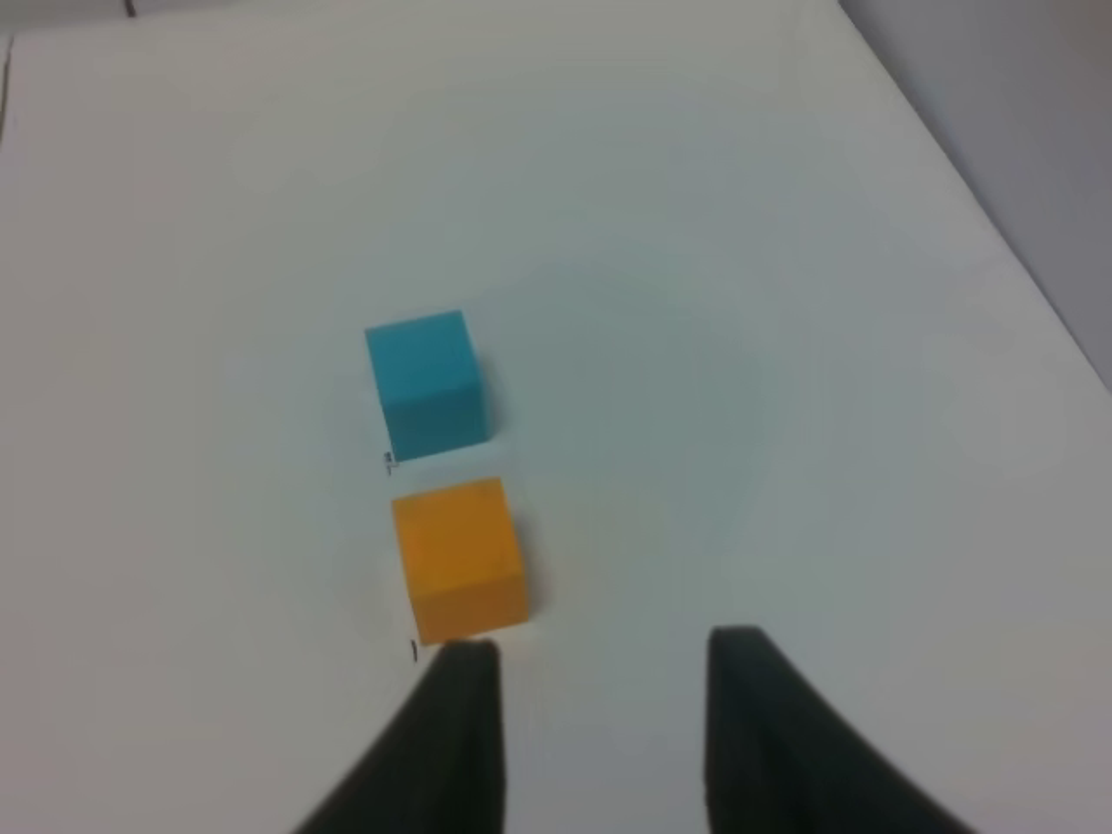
Question: Grasp planning: width of the orange block? (Unit: mm)
Answer: 40 mm

Question: Grasp planning: width of the blue cube? (Unit: mm)
Answer: 41 mm

Question: Estimate the distance that separates the blue cube at column 423, row 357 and the orange block at column 461, row 556. (Unit: mm)
Answer: 95 mm

